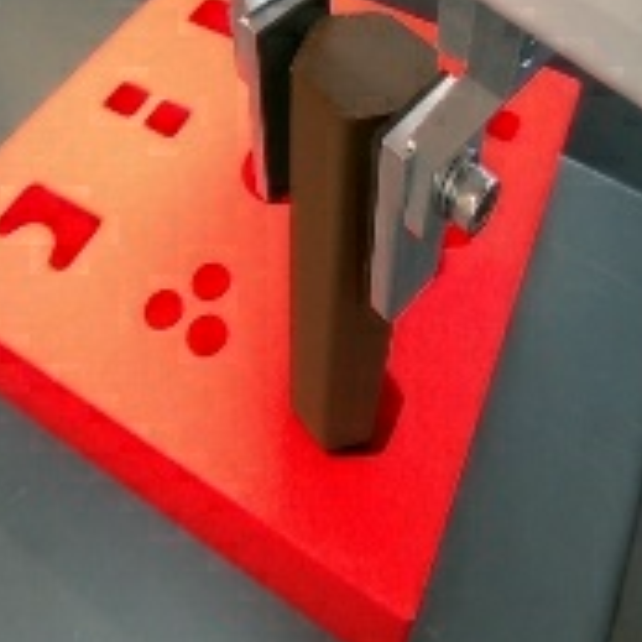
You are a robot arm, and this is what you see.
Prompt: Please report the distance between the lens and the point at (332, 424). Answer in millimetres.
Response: roughly 181 mm

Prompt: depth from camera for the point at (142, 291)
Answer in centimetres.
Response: roughly 22.3 cm

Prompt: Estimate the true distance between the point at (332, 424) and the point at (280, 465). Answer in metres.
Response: roughly 0.022 m

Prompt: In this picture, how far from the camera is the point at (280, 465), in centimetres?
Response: roughly 18.9 cm

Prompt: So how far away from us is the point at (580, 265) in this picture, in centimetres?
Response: roughly 30.3 cm

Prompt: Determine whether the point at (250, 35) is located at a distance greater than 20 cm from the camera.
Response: no

